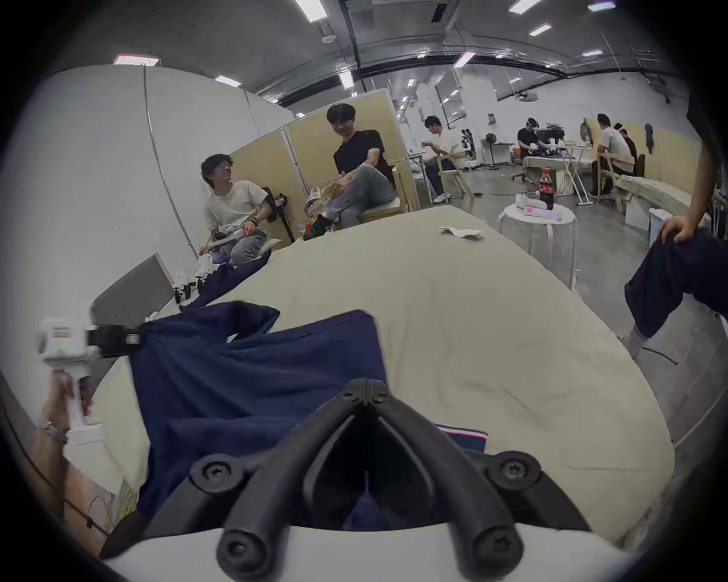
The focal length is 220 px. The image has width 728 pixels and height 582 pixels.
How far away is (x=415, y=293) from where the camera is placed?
0.413 meters

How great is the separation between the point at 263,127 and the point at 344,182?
3.502 metres

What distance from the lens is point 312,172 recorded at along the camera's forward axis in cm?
178.3

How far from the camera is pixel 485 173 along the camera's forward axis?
15.337 ft

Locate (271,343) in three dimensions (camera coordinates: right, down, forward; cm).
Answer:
(-16.3, 9.1, 35.0)

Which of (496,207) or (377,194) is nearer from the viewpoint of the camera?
(377,194)

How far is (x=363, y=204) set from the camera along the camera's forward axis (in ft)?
4.326

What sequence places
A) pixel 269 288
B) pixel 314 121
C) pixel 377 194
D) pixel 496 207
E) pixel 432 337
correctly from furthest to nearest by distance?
pixel 496 207
pixel 314 121
pixel 377 194
pixel 269 288
pixel 432 337

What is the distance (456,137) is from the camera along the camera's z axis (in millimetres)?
2369

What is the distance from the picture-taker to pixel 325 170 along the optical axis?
1.771 meters

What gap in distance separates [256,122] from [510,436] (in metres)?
4.614

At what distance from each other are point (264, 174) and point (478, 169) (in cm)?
636.0

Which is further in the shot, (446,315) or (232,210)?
(232,210)

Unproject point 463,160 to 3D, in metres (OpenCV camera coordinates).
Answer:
(1.412, -1.862, 2.499)

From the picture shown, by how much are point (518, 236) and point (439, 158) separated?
2.444 m

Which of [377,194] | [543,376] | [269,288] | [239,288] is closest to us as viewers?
[543,376]

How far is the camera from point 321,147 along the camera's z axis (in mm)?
1651

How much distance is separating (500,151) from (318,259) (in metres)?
7.755

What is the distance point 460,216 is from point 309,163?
1.603 metres

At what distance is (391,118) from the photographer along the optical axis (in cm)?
141.6

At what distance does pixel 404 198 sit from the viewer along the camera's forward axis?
4.526 feet

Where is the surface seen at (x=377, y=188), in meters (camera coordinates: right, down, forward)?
(0.087, -0.645, 1.256)

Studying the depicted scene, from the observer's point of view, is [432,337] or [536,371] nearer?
[536,371]
